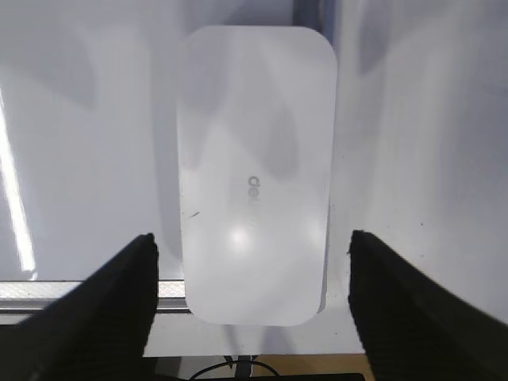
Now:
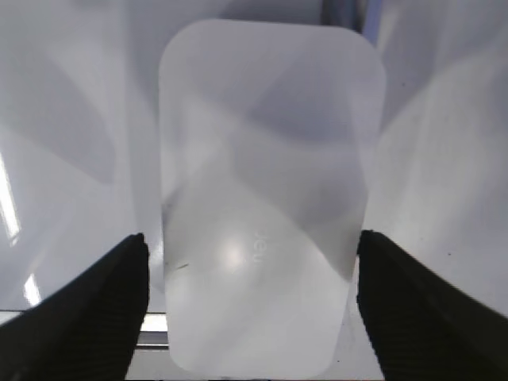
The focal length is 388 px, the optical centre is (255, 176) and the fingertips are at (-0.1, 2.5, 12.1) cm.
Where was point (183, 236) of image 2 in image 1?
[194, 188]
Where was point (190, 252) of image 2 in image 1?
[200, 203]
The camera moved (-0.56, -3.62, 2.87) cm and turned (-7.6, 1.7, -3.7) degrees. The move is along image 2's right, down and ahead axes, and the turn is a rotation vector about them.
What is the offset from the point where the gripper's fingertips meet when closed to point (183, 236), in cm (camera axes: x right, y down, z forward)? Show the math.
Match in image 1: (194, 188)
Lens distortion: small
Corrected for the turn = (194, 188) rotated by (7.6, -1.7, 3.7) degrees = (183, 132)
Parallax in y = 132 - 236 = -104 px
Pixels from centre = 132 - 176 = -44 px
Depth = (focal length * move down - pixels from centre * move ahead) / parallax = (388 * (-3.62) - (-44) * 2.87) / (-104) = (-1404.56 - (-126.28)) / (-104) = -1278.28 / (-104) = 12.3 cm
Right of the camera = (x - centre x) * depth / focal length = (183 - 255) * 12.3 / 388 = -2.3 cm
Down from the camera = (y - centre y) * depth / focal length = (236 - 176) * 12.3 / 388 = 1.9 cm
Offset = (right, down, depth) - fingertips = (-2.3, 1.9, 12.3) - (-0.1, 2.5, 12.1) = (-2.2, -0.6, 0.2) cm
Between the fingers? maybe
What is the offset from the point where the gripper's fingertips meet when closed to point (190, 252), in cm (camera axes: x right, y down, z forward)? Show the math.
Match in image 1: (200, 203)
Lens distortion: small
Corrected for the turn = (200, 203) rotated by (7.6, -1.7, 3.7) degrees = (188, 147)
Parallax in y = 147 - 252 = -105 px
Pixels from centre = 147 - 176 = -29 px
Depth = (focal length * move down - pixels from centre * move ahead) / parallax = (388 * (-3.62) - (-29) * 2.87) / (-105) = (-1404.56 - (-83.23)) / (-105) = -1321.33 / (-105) = 12.6 cm
Right of the camera = (x - centre x) * depth / focal length = (190 - 255) * 12.6 / 388 = -2.1 cm
Down from the camera = (y - centre y) * depth / focal length = (252 - 176) * 12.6 / 388 = 2.5 cm
Offset = (right, down, depth) - fingertips = (-2.1, 2.5, 12.6) - (-0.1, 2.5, 12.1) = (-2.0, 0.0, 0.5) cm
Between the fingers? maybe
